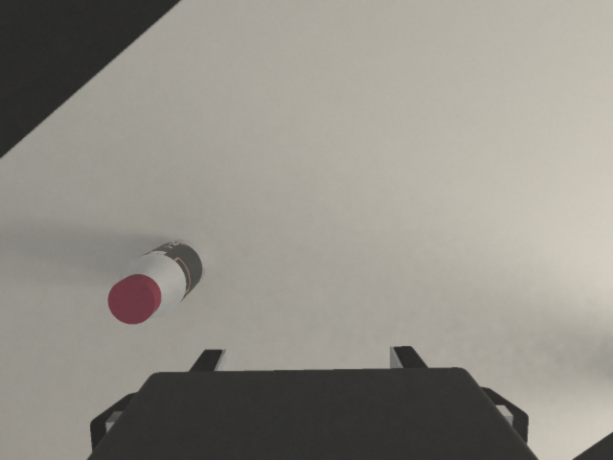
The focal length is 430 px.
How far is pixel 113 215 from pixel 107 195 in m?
0.018

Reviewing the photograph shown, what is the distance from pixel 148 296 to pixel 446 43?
0.303 m

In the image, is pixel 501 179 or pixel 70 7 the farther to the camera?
pixel 70 7

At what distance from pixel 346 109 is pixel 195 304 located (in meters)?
0.216

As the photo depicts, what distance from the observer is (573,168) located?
372 mm

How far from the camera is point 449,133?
0.368 m

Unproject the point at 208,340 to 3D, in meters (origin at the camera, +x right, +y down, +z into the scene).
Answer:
(-0.089, 0.101, 0.394)

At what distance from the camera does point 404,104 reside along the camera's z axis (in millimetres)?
365

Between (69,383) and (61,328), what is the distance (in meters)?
0.054

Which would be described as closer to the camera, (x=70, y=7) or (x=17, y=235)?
(x=17, y=235)

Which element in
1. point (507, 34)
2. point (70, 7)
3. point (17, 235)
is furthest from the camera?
point (70, 7)

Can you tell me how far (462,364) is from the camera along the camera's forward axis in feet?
1.301

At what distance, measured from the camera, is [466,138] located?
368mm

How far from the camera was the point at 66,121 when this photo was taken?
1.203 feet

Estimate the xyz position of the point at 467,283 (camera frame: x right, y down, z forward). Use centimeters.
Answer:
(14.4, 4.7, 38.6)

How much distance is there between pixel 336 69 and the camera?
1.183 feet

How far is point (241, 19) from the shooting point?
355 mm
